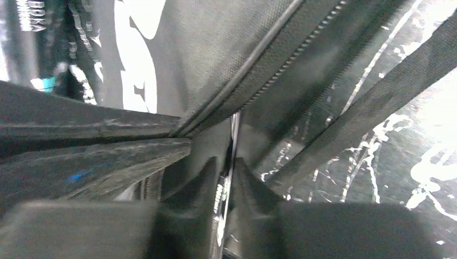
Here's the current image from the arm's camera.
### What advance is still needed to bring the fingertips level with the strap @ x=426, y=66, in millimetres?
Roughly 20 mm.

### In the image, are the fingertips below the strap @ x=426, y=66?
Yes.

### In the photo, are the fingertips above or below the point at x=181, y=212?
The fingertips appear above the point at x=181, y=212 in the photo.

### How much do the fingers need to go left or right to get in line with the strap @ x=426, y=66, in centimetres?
That's 10.2 cm right.

